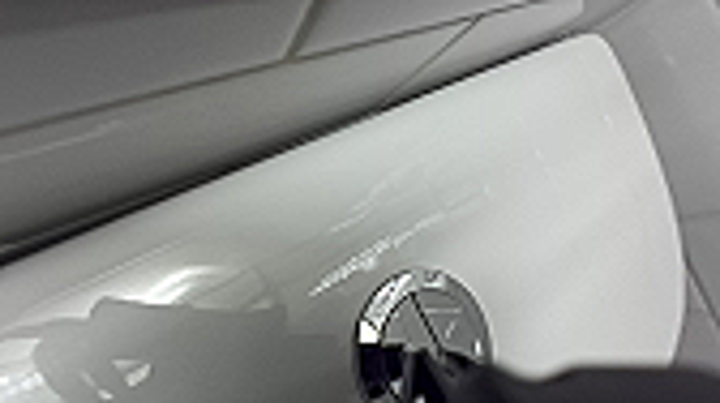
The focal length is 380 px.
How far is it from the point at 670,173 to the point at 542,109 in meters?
0.14

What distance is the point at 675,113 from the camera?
0.889 feet

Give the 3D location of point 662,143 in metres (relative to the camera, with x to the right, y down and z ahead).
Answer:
(0.228, -0.051, 0.282)

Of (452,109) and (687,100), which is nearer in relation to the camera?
(452,109)

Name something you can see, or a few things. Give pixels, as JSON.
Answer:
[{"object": "button", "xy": [422, 327]}]

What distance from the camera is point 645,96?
28.0 cm

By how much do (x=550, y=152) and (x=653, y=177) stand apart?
98 millimetres

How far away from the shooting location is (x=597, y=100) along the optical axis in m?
0.25

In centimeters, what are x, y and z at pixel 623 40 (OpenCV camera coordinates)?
(19.4, -12.4, 27.5)

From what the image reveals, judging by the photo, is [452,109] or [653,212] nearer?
[452,109]

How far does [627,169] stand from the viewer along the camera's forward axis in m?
0.25

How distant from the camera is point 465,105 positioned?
0.20 meters

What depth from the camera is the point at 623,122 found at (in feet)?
0.84

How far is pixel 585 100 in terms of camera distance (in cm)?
24.3

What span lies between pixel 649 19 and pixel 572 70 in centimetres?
8.0

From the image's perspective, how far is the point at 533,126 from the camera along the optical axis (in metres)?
0.22

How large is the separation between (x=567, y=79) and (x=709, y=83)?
10.3 centimetres
